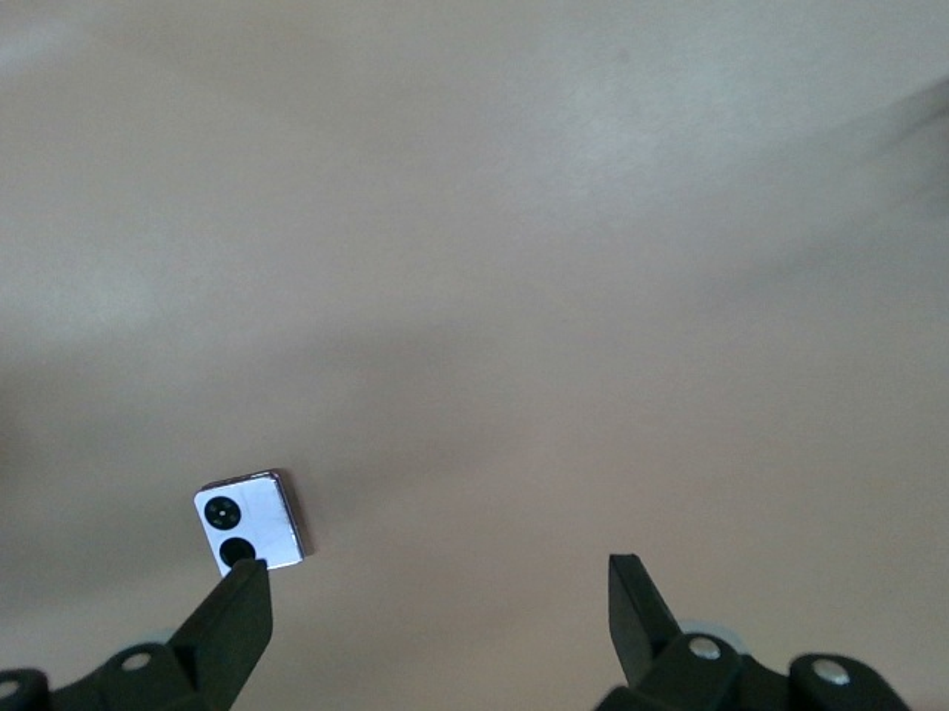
- Depth estimate for the phone at (249, 522), please. A rough figure will do. Write numbers in words.
- Four hundred eighty-nine millimetres
- Lateral offset direction of the phone at (249, 522) relative to the TCP: left or right?
- Left
